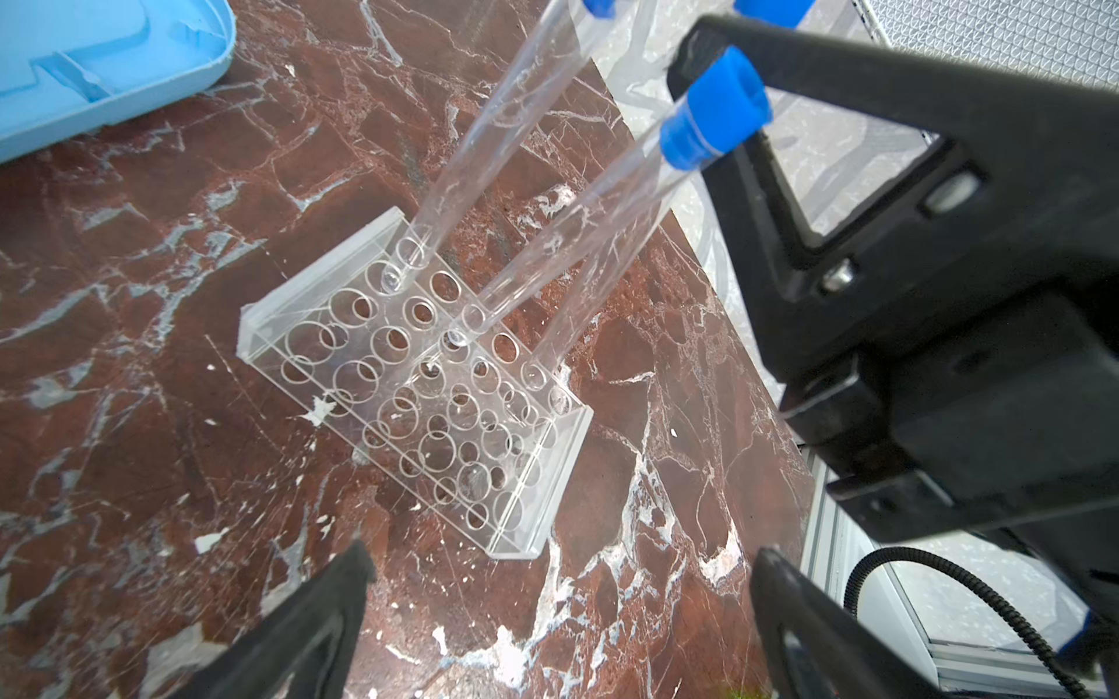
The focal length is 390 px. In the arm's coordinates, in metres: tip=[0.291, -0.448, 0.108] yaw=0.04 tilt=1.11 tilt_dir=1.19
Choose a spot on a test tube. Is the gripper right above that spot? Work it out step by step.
Test tube: at (573, 25)
Where the gripper would land: (403, 576)
Offset right in the image ≈ -0.032 m (as if seen from straight overhead; perspective puts the point's pixel right of the landing spot)
Offset up in the image ≈ 0.112 m
Image right, in the arm's axes = (cos(yaw), sin(yaw)) = (cos(0.04), sin(0.04)) = (0.999, 0.040)
Image up, in the arm's axes = (-sin(yaw), cos(yaw)) = (-0.040, 0.999)
Move = offset right × image right + offset up × image up = -0.032 × (0.999, 0.040) + 0.112 × (-0.040, 0.999) = (-0.036, 0.111) m
Target = tip + move = (0.291, -0.448) + (-0.036, 0.111) = (0.255, -0.337) m
Distance to move = √((-0.036)² + 0.111²) = 0.117 m
Lined up (within 0.02 m)? 0.117 ≥ 0.02, so no
